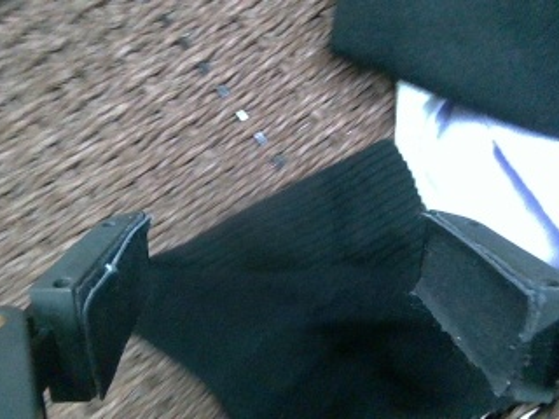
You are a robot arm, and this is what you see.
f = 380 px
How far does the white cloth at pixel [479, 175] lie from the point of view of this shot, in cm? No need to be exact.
It's about 14 cm away.

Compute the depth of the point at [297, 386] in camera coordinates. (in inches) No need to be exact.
Somewhere near 6 in.

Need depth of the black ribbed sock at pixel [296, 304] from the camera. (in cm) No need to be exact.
The camera is 15 cm from the black ribbed sock at pixel [296, 304].

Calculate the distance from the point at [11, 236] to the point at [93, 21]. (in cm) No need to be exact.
I'd say 9 cm.

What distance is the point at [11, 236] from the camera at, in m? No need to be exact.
The camera is 0.14 m from the point at [11, 236].

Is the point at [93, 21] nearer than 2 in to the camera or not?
nope

